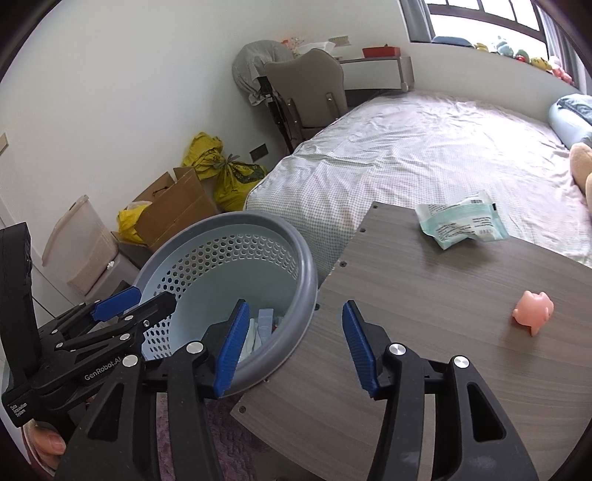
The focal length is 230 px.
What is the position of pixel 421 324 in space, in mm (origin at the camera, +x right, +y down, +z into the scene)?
(113, 69, 175)

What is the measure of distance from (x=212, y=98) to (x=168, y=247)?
1.308 m

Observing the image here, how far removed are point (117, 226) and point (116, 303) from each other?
1.135m

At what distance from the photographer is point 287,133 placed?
145.1cm

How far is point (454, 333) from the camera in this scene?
157 mm

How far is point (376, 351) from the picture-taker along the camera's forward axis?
0.076 metres

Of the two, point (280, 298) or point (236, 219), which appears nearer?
point (236, 219)

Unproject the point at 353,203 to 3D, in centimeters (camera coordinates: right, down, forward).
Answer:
(11.8, -9.2, 45.7)

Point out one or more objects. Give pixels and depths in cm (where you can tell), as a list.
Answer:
- crumpled teal-and-white packet [461,224]: 20.2 cm
- small pink toy [533,313]
- wood-grain table [462,315]: 16.4 cm

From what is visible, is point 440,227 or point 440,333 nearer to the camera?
point 440,333

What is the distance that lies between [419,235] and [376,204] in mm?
82

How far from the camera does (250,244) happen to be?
0.362 m

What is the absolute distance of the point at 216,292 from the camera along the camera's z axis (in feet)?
1.330

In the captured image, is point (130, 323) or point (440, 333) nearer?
point (130, 323)

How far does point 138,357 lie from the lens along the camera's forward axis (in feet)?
0.211

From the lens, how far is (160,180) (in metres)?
1.066

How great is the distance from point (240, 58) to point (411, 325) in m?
1.665

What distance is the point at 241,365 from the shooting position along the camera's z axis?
16.8 cm
